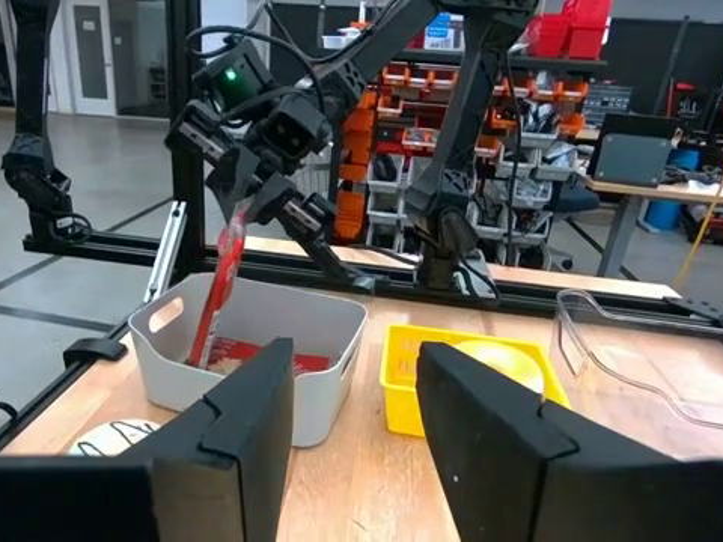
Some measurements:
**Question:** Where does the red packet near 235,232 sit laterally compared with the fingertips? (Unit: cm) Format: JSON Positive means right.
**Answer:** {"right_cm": -7.3}

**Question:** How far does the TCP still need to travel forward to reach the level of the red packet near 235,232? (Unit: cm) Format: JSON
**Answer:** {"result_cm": 31.0}

